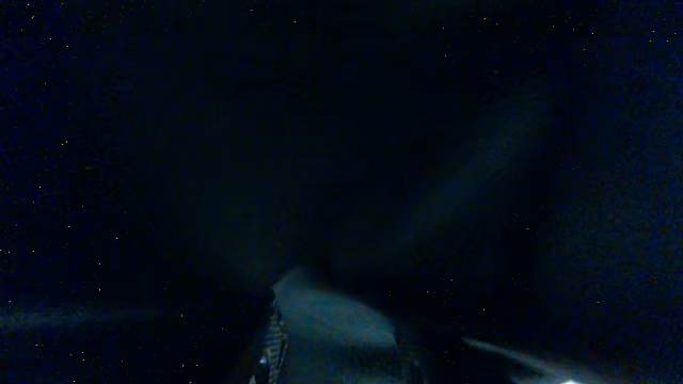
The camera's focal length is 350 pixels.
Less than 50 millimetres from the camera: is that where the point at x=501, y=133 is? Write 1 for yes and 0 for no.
0

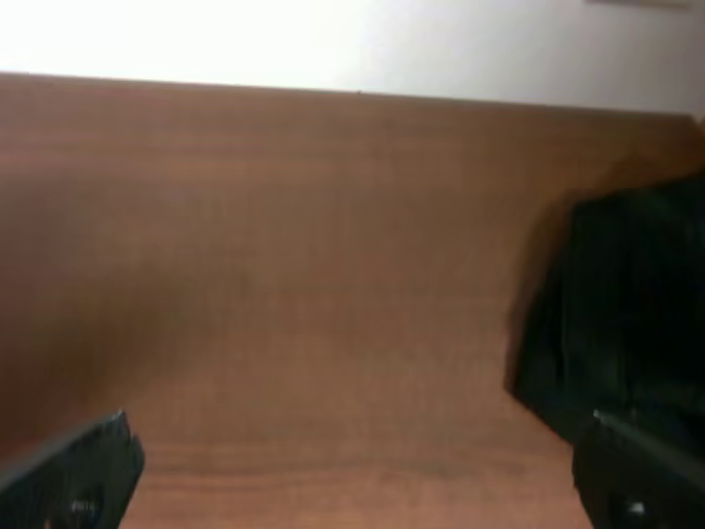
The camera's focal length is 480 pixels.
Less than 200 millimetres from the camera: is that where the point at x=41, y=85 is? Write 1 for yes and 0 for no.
0

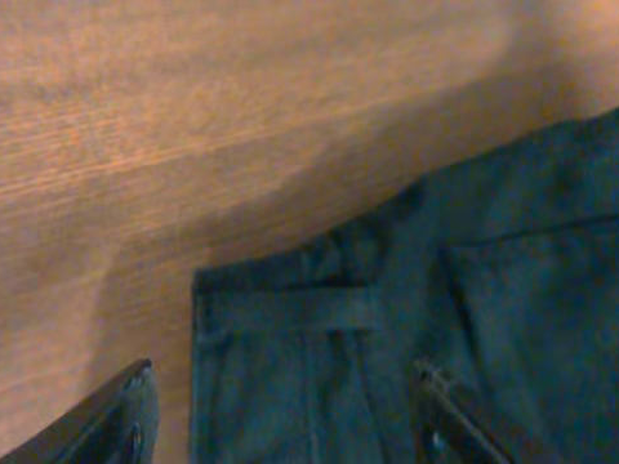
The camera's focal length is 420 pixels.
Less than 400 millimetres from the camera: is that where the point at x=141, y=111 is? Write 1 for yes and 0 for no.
1

